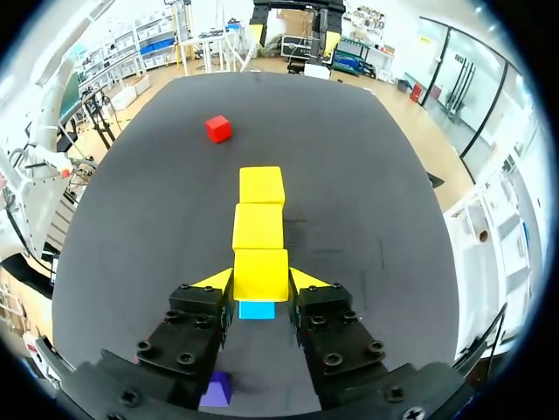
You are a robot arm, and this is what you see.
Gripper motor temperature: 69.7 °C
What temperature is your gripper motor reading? My gripper motor is reading 69.7 °C.
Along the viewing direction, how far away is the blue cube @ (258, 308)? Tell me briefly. The camera is separated from the blue cube @ (258, 308) by 13.5 centimetres.
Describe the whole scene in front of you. My black gripper with yellow fingertips is over a dark grey table, with a column of yellow blocks between its fingers and a light blue block just visible below them. A red cube sits further away on the table, and a purple block is partly hidden near the gripper. Around the table is a bright room with shelves, equipment, a glass partition and a white robot arm on the left.
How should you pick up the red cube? Grip it gently by two opposite sides.
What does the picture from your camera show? It shows a black two-fingered gripper with yellow blocks between its yellow fingertips, above a dark table with other coloured blocks on it, in a lab-like room.
